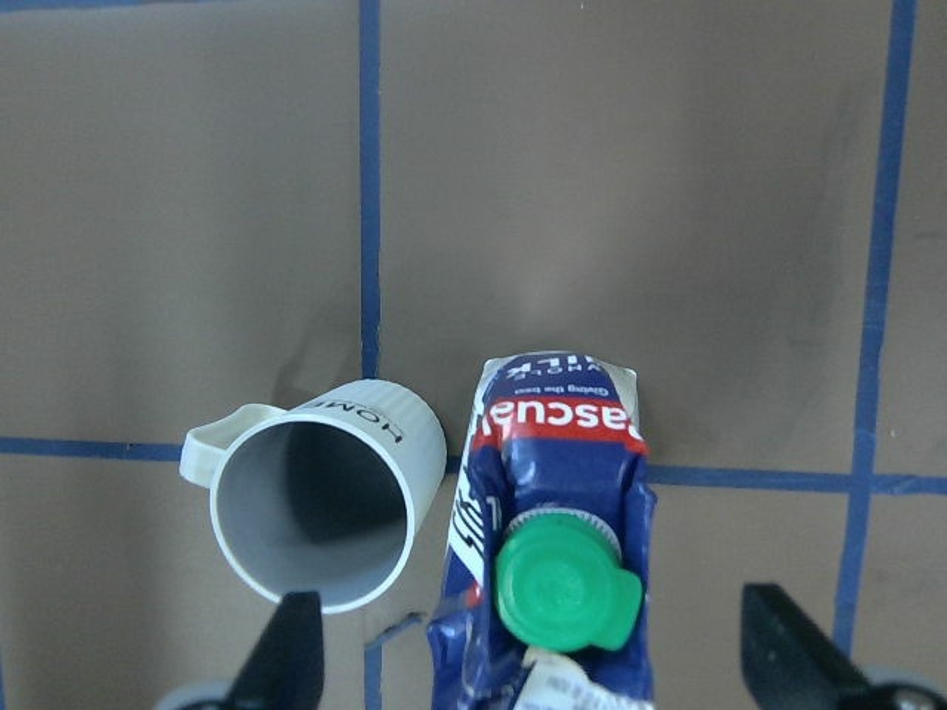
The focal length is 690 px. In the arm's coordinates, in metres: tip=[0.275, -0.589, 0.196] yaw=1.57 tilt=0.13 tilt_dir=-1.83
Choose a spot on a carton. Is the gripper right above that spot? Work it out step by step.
Carton: pixel (555, 549)
Spot straight below the gripper: (528, 596)
Error right in the image ≈ 0.006 m
Error up in the image ≈ 0.011 m
Image right, in the arm's axes = (cos(yaw), sin(yaw)) = (cos(1.57), sin(1.57)) = (0.001, 1.000)
Image up, in the arm's axes = (-sin(yaw), cos(yaw)) = (-1.000, 0.001)
Move = error right * image right + error up * image up = 0.006 * (0.001, 1.000) + 0.011 * (-1.000, 0.001) = (-0.011, 0.006) m
Goal = tip + move = (0.275, -0.589) + (-0.011, 0.006) = (0.264, -0.583) m
Distance to move = sqrt((-0.011)^2 + 0.006^2) = 0.013 m
Lined up (within 0.02 m)? 0.013 < 0.02, so yes
